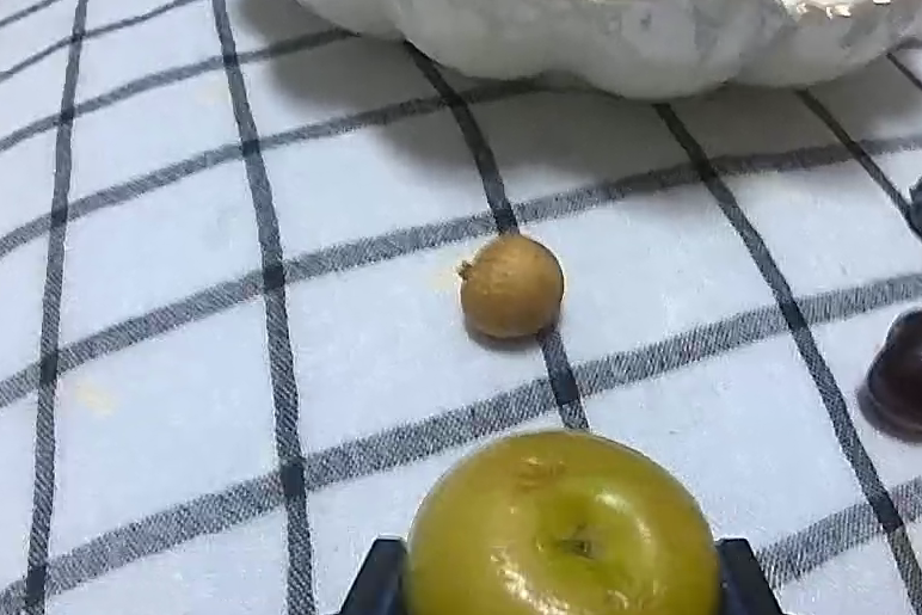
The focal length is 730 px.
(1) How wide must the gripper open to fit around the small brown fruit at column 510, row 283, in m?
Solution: About 0.022 m
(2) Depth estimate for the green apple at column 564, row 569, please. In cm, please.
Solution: About 9.4 cm
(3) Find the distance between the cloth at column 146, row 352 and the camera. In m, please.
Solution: About 0.151 m
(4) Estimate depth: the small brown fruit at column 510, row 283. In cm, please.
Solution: About 15.4 cm
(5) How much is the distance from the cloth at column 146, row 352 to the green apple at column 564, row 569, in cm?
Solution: About 11.6 cm
